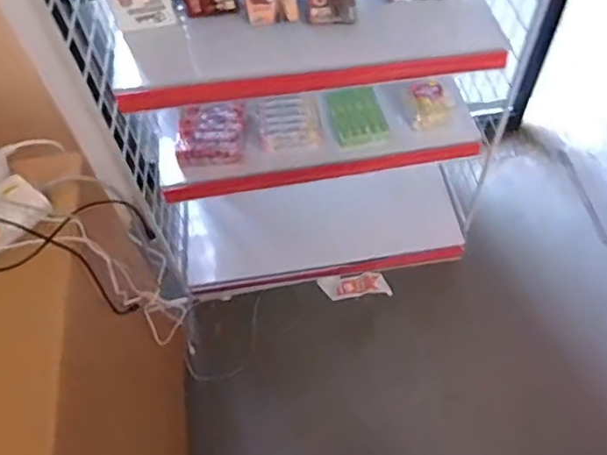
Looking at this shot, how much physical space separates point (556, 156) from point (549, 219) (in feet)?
0.855

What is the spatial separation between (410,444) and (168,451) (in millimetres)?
550

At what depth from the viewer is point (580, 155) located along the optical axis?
65.90 inches

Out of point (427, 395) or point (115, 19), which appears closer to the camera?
point (115, 19)

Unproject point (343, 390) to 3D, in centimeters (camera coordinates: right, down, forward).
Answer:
(10.6, 39.2, 140.9)

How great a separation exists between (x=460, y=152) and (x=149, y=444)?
2.707 ft

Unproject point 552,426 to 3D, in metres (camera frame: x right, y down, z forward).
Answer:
(0.571, 0.451, 1.252)

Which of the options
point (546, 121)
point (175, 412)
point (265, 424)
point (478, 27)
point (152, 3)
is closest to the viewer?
point (152, 3)

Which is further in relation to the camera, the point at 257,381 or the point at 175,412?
the point at 257,381

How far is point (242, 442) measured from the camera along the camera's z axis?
52.81 inches

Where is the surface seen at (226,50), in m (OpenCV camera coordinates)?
(-0.159, -0.377, 1.157)

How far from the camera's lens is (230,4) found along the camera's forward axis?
3.119 feet

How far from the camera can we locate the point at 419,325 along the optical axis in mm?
1418

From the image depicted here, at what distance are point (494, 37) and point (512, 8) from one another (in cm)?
16.2

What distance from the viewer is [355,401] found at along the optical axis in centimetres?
139.9

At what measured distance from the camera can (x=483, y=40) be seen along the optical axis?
3.595ft

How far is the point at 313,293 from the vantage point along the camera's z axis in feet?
4.802

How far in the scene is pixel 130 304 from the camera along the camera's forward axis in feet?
3.141

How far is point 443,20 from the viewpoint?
112.2 cm

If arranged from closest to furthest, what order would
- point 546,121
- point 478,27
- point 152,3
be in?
point 152,3, point 478,27, point 546,121

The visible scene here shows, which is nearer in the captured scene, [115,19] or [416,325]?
[115,19]

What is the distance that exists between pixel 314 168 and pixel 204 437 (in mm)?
647

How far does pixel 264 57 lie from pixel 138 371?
0.669 meters
